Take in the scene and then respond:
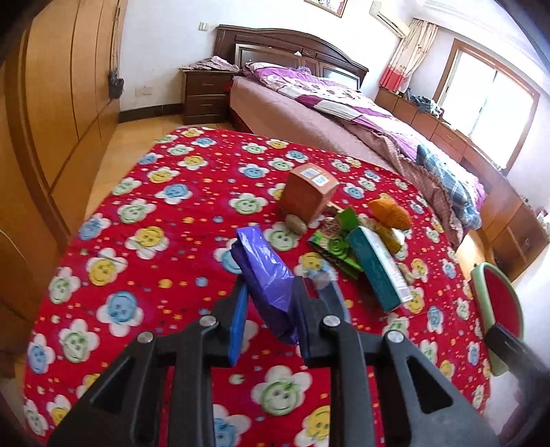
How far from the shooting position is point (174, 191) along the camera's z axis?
0.227 meters

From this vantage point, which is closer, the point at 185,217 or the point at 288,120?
the point at 185,217

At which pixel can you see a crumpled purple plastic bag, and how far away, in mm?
(265, 272), 113 mm

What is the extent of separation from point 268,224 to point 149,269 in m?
0.128

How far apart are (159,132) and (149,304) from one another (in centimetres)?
177.8

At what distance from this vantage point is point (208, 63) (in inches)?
53.42

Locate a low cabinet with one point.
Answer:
[447, 138]

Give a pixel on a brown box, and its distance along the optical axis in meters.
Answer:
[308, 196], 0.211 meters

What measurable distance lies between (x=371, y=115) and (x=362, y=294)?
62.56 inches

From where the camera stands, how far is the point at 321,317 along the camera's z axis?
84 millimetres

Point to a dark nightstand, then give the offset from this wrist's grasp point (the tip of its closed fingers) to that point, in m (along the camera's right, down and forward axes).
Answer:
[203,95], offset (-0.593, -1.163, 1.350)

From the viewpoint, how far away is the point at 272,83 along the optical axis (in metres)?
1.323

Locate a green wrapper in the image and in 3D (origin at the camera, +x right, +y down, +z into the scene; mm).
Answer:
(335, 246), at (65, 20, 212)

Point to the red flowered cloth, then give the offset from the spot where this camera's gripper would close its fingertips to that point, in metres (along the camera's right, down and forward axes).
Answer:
(138, 213), offset (-0.142, -0.049, 0.060)

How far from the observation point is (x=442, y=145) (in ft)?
6.489

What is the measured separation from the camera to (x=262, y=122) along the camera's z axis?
1204 millimetres

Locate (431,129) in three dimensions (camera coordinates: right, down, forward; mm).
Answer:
(2176, -1345, 2052)

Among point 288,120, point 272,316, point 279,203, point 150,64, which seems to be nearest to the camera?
point 272,316

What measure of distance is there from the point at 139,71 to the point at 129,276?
212.8cm

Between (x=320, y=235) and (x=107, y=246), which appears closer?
(x=107, y=246)

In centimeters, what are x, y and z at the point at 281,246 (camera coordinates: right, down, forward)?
(0.9, 1.9, 20.8)

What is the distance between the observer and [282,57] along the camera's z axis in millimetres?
1659

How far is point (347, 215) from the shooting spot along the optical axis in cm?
21.9
